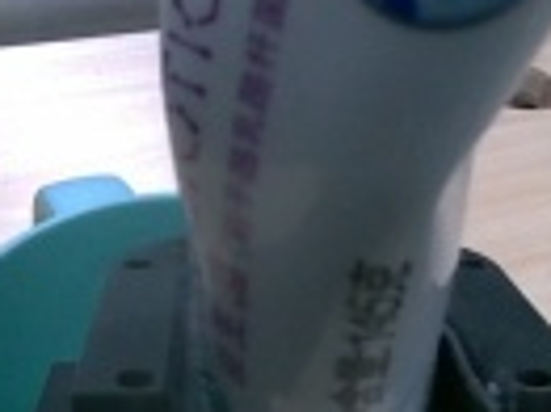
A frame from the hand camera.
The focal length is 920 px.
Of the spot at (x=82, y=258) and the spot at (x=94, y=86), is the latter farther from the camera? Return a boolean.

true

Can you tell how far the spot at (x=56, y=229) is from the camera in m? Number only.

0.138

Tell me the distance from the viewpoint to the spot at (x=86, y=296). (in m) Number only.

0.150

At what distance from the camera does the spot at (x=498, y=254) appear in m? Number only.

0.323

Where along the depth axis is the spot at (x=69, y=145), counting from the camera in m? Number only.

0.343

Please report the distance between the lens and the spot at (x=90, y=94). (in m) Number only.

0.374

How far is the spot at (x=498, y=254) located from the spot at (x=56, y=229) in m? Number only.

0.216

